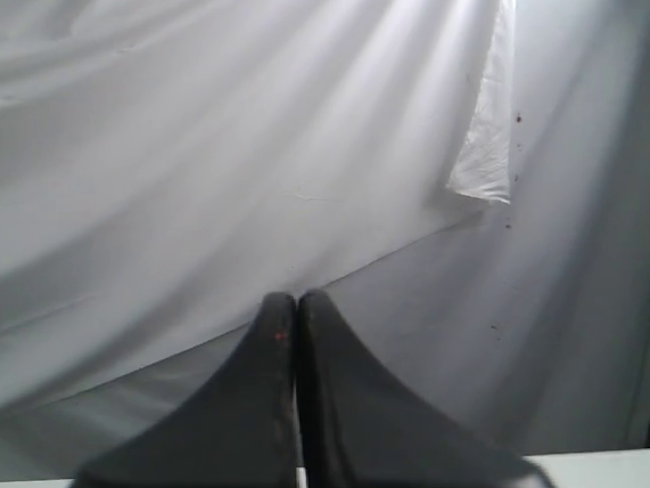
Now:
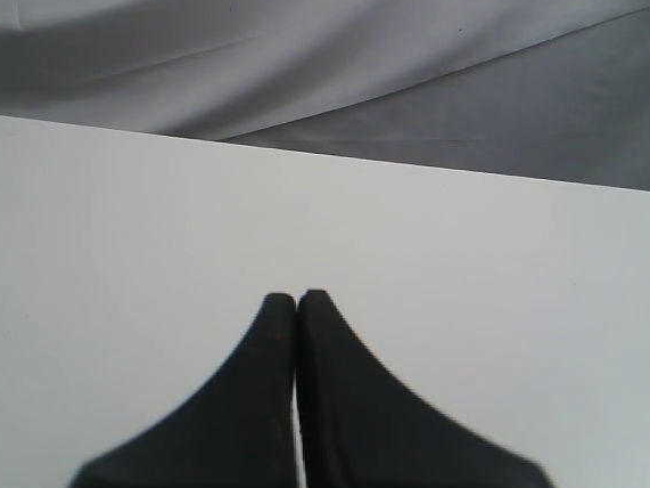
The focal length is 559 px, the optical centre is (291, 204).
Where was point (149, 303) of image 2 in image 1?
out of view
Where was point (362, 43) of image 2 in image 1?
[203, 288]
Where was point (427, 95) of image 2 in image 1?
hidden
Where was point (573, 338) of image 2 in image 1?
out of view
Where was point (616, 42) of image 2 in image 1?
[417, 259]
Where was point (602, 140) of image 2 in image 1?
[425, 335]
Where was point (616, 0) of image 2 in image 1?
[409, 228]
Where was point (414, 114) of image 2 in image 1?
hidden
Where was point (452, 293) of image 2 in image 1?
out of view
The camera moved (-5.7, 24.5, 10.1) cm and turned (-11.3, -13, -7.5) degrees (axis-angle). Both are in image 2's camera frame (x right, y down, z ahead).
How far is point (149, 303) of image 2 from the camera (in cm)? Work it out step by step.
Match in image 1: out of view, so can't triangulate
Depth ≈ 44.2 cm
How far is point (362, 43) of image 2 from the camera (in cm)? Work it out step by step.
Match in image 1: (203, 288)
Lens distortion: small
Corrected for the turn = (203, 288) rotated by (11.3, 13, 7.5) degrees = (328, 173)
Disparity in y = 173 − 43 = 130 px
Pixels from centre = 173 − 204 = -31 px
Depth = (focal length × move down − pixels from centre × move ahead) / disparity = (559 × 24.5 − (-31) × 10.1) / 130 = (13695.5 − (-313.1)) / 130 = 14008.6 / 130 = 107.8 cm
